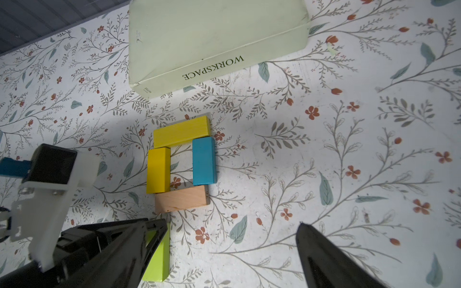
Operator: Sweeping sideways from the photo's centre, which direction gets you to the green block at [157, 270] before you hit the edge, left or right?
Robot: Left
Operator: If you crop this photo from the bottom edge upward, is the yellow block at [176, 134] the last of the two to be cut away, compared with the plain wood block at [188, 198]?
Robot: Yes
